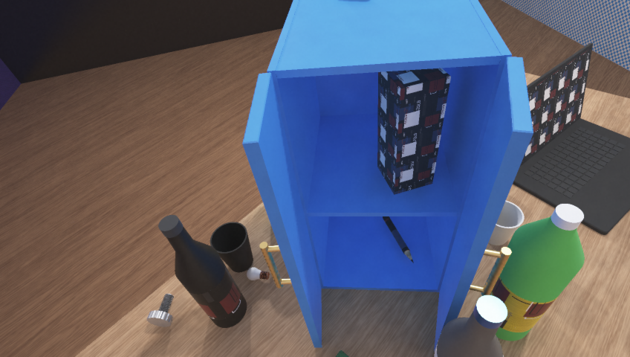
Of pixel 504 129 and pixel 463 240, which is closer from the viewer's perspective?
pixel 504 129

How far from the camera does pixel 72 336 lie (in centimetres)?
166.7

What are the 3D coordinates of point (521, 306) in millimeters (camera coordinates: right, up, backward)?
(316, -195, -530)

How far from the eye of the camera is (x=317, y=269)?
2.224ft

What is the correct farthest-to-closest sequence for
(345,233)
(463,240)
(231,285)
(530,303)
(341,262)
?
(345,233) > (341,262) > (231,285) > (530,303) > (463,240)

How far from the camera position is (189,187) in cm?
229.1

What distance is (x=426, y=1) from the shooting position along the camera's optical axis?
459 millimetres

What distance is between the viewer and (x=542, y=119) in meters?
0.865

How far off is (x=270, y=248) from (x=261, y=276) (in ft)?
1.047

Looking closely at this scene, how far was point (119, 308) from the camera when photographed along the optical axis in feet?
5.712

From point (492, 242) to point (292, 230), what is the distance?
0.527 m

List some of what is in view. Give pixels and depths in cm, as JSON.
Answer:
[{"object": "bottle", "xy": [204, 275], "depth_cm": 57.0}, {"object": "laptop", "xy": [574, 149], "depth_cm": 90.4}, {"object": "marker", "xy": [397, 237], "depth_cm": 77.1}]

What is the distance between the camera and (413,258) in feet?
2.450

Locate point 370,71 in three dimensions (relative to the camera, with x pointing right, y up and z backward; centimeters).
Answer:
(5.9, 11.3, -36.7)

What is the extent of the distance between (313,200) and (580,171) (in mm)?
715

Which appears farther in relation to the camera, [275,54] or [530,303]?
[530,303]

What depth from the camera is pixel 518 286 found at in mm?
508

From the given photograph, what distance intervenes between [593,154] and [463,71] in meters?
0.656
